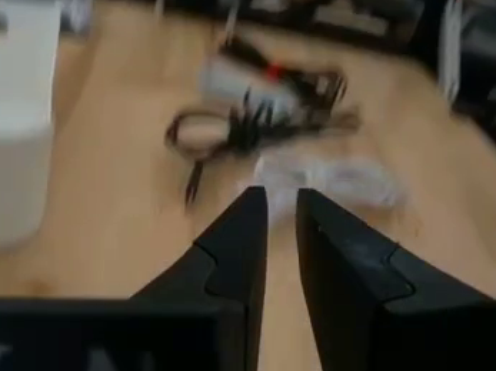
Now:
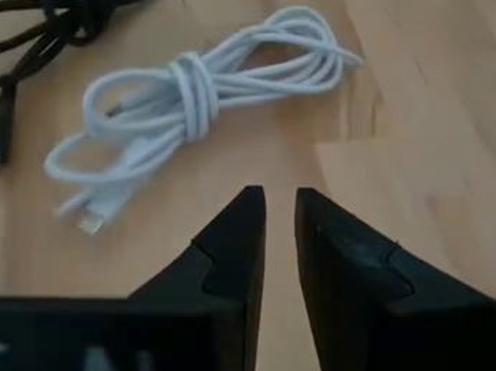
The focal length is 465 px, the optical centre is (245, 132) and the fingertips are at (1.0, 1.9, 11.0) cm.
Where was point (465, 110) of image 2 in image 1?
[481, 243]
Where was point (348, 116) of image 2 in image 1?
[398, 229]
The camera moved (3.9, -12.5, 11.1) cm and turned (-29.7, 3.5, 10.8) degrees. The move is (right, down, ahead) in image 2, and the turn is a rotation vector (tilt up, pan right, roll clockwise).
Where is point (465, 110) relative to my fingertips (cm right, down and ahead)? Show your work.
In image 1: (481, 243)
Lens distortion: small
With the camera's turn undone = (481, 243) rotated by (29.7, -3.5, -10.8) degrees = (447, -47)
Parallax in y = -47 − 110 = -157 px
Pixels from centre = -47 − 132 = -179 px
Depth = (focal length × move down − pixels from centre × move ahead) ÷ parallax = (465 × (-12.5) − (-179) × 11.1) ÷ (-157) = (-5812.5 − (-1986.9)) ÷ (-157) = -3825.6 ÷ (-157) = 24.4 cm
Right of the camera = (x − centre x) × depth ÷ focal length = (465 − 245) × 24.4 ÷ 465 = 11.5 cm
Down from the camera = (y − centre y) × depth ÷ focal length = (110 − 132) × 24.4 ÷ 465 = -1.2 cm
From the fingertips = (right, down, depth) − fingertips = (11.5, -1.2, 24.4) − (1.0, 1.9, 11.0) = (10.5, -3.1, 13.4) cm
If I closed now, would that point be between the fingertips? no
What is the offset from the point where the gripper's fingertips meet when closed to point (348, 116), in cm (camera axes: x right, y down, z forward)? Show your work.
In image 1: (398, 229)
Lens distortion: small
With the camera's turn undone = (398, 229) rotated by (29.7, -3.5, -10.8) degrees = (365, -46)
Parallax in y = -46 − 116 = -162 px
Pixels from centre = -46 − 132 = -178 px
Depth = (focal length × move down − pixels from centre × move ahead) ÷ parallax = (465 × (-12.5) − (-178) × 11.1) ÷ (-162) = (-5812.5 − (-1975.8)) ÷ (-162) = -3836.7 ÷ (-162) = 23.7 cm
Right of the camera = (x − centre x) × depth ÷ focal length = (348 − 245) × 23.7 ÷ 465 = 5.2 cm
Down from the camera = (y − centre y) × depth ÷ focal length = (116 − 132) × 23.7 ÷ 465 = -0.8 cm
From the fingertips = (right, down, depth) − fingertips = (5.2, -0.8, 23.7) − (1.0, 1.9, 11.0) = (4.2, -2.7, 12.7) cm
If I closed now, would that point be between the fingertips? no
